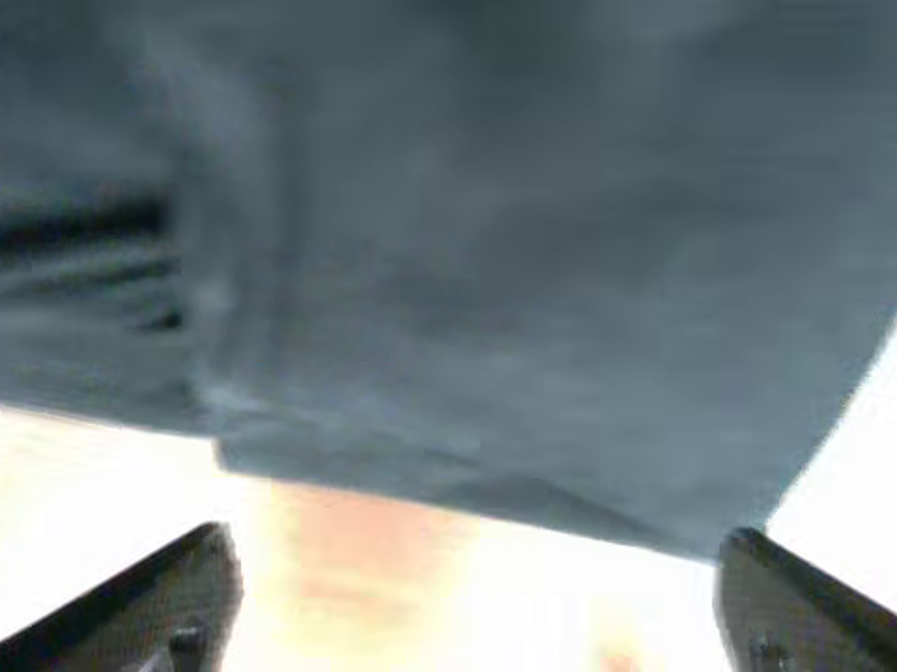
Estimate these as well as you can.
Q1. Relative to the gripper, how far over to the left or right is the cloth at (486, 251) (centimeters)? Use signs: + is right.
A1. 0.3

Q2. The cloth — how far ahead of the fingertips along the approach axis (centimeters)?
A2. 9.0

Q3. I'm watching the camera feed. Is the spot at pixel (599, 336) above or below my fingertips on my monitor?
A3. above

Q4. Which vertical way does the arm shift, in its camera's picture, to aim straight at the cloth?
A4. up

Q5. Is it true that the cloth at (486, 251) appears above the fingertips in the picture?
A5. yes

